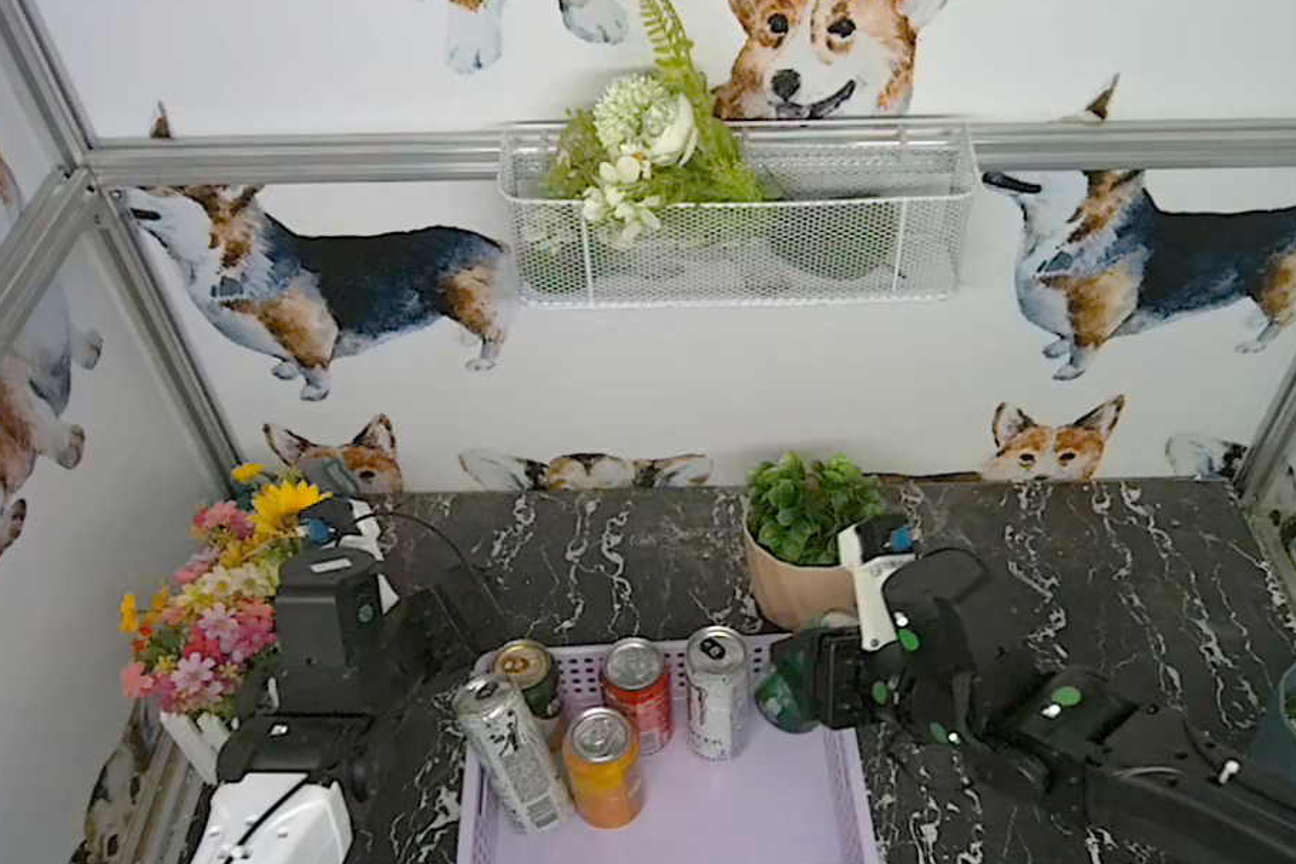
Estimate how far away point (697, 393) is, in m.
1.219
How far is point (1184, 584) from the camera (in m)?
1.155
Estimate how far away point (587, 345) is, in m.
1.130
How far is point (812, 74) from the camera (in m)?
0.914
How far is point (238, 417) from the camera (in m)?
1.180
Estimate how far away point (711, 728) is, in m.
0.969
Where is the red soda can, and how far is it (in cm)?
(635, 681), 94.3 cm
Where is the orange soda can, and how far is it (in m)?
(603, 760), 0.895 m
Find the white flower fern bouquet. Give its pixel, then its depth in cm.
(654, 140), 78.9 cm
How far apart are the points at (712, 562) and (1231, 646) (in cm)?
54.9
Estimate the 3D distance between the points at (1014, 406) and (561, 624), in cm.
56.1
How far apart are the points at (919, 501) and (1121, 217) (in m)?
0.365
